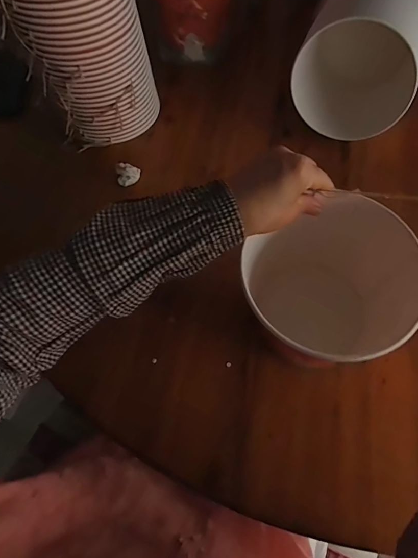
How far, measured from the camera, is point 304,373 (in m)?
0.376

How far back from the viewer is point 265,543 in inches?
16.16

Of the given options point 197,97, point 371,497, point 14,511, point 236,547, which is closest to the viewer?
point 14,511

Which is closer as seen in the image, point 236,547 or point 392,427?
point 392,427

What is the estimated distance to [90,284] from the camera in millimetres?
265

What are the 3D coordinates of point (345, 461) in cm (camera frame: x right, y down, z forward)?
(14.2, 18.9, 34.8)

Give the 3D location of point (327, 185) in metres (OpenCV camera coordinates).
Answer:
(0.112, -0.088, 0.312)

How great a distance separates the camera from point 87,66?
45.5cm

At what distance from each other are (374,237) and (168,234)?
0.750 ft

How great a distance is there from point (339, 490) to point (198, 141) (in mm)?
516

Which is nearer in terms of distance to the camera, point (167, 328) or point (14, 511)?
point (14, 511)

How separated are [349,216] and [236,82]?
0.424 m

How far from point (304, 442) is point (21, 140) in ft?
2.108

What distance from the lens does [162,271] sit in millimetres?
276

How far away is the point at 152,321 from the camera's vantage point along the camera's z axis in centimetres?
41.9

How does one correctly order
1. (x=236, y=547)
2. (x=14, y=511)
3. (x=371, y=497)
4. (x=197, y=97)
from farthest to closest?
(x=197, y=97) > (x=236, y=547) > (x=371, y=497) > (x=14, y=511)

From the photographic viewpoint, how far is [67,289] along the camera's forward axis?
0.878 ft

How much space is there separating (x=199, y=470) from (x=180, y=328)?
15.5cm

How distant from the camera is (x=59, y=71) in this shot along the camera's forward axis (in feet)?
1.475

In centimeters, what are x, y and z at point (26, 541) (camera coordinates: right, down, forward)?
(-13.9, 20.0, 27.1)

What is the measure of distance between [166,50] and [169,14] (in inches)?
2.56

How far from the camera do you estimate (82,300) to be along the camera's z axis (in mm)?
274

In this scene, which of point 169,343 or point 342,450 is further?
point 169,343
